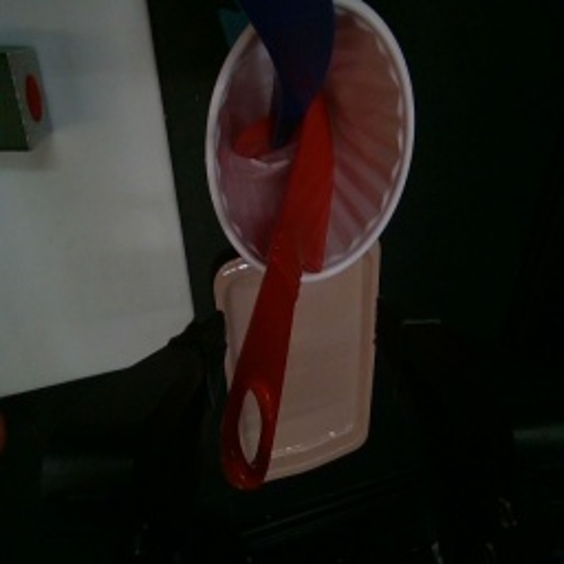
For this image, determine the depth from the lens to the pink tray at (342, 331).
It's about 0.362 m away.
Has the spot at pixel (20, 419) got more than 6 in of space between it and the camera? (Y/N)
Y
